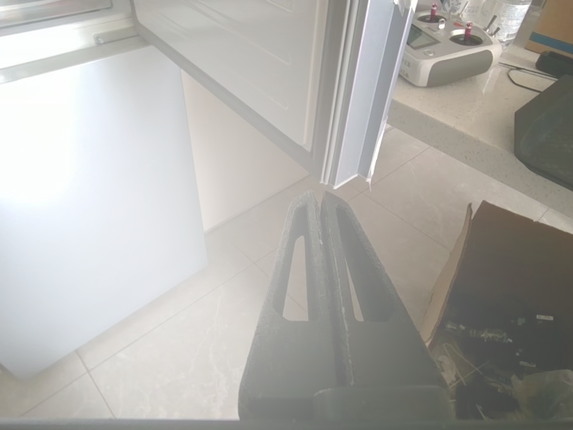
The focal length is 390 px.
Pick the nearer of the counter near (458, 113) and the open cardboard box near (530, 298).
counter

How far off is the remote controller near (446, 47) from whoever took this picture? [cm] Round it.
58

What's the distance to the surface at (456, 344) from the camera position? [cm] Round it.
124

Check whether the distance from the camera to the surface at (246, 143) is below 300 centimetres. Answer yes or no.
yes

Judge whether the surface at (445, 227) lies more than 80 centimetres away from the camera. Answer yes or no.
yes

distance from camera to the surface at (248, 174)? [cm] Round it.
140

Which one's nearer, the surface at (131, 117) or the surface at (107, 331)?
surface at (131, 117)

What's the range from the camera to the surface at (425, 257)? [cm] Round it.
150

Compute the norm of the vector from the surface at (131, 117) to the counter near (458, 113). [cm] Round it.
67

